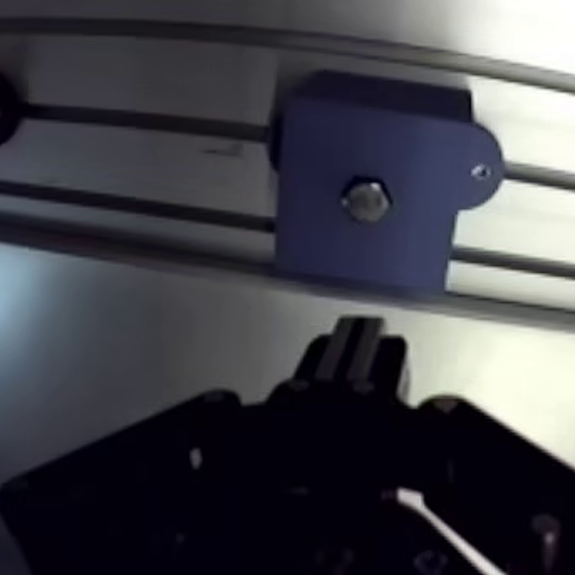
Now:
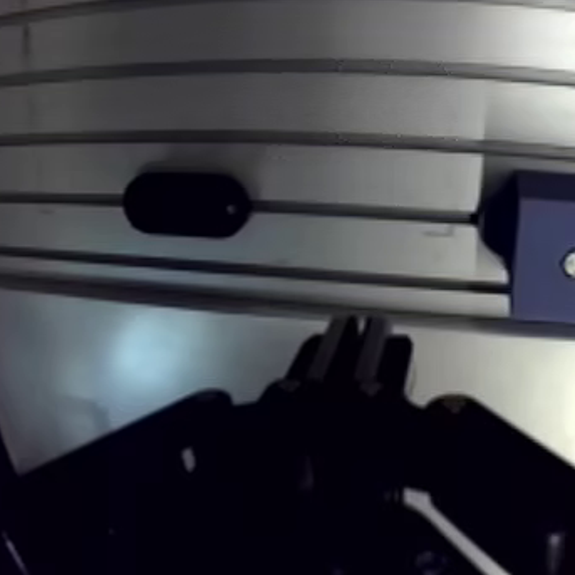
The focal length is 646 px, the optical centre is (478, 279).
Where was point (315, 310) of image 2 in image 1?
[87, 244]
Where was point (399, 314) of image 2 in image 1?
[180, 254]
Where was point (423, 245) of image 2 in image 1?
[205, 167]
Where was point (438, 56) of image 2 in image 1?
out of view
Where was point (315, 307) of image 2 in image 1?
[89, 239]
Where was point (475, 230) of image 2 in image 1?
[265, 149]
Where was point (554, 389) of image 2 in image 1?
hidden
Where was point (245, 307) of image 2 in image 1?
[16, 235]
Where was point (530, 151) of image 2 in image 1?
[344, 48]
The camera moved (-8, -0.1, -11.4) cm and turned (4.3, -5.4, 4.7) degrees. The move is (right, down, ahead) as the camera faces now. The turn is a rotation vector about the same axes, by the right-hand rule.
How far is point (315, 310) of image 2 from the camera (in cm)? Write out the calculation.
Match in image 1: (87, 244)
Lens distortion: too large to triangulate
Depth by eye ≈ 46.5 cm
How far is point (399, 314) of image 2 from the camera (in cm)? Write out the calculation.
Match in image 1: (180, 254)
Lens distortion: too large to triangulate
Depth by eye ≈ 46.8 cm
